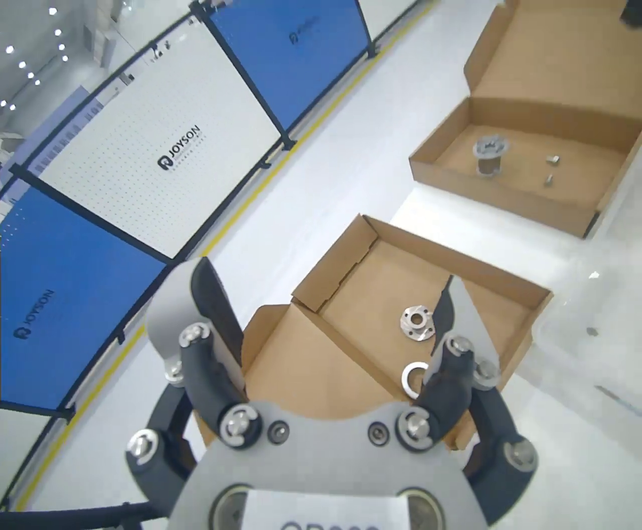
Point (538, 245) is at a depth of 1.2ft.
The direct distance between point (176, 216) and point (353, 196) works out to 4.5ft.
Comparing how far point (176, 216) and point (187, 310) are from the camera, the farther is point (176, 216).
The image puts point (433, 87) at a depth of 5.2ft.
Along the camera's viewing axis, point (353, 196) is 4.8ft out.
